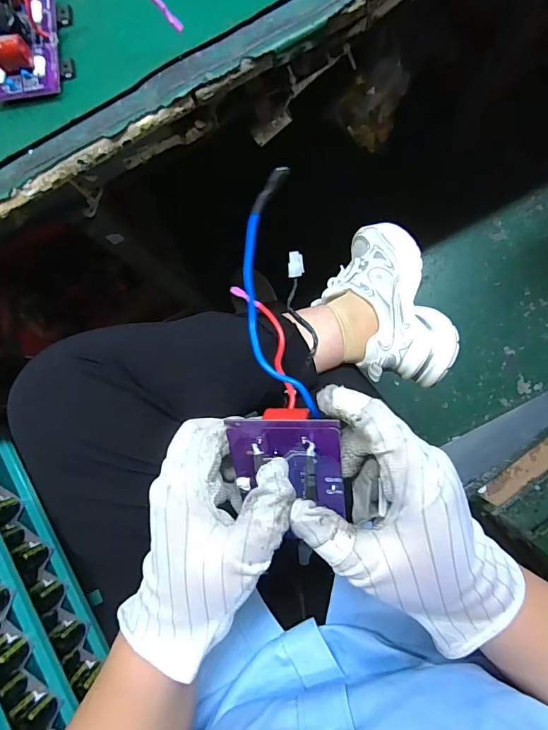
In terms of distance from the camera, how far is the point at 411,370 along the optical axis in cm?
49.7

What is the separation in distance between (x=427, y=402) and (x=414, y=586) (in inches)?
34.55

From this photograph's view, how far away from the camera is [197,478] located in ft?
0.71

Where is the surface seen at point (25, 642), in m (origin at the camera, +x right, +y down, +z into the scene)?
(-0.425, 0.473, 0.686)

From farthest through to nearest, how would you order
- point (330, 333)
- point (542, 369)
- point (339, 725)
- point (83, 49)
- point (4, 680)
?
point (542, 369)
point (4, 680)
point (330, 333)
point (83, 49)
point (339, 725)

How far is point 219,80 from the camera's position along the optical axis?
34.4cm

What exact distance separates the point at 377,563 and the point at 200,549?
8.9cm

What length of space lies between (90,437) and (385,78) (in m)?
1.01

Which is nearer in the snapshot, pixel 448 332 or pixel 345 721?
pixel 345 721

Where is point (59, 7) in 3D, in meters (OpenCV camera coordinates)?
(-0.187, -0.313, 0.351)

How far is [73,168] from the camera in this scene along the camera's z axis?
1.167 ft

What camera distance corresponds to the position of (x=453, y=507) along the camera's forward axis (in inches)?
7.69

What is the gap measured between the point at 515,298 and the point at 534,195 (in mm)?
268

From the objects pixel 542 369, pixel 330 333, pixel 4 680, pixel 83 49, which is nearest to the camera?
pixel 83 49

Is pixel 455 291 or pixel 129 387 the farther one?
pixel 455 291

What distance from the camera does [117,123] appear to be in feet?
1.13

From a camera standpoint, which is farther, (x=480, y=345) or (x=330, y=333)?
(x=480, y=345)

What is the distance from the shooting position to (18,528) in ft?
2.69

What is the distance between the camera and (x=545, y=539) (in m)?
0.62

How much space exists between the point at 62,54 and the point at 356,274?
37.5 centimetres

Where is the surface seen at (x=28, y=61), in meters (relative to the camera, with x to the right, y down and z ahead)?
(-0.205, -0.254, 0.337)

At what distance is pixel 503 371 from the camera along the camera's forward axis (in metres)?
1.00

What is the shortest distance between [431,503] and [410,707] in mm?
120
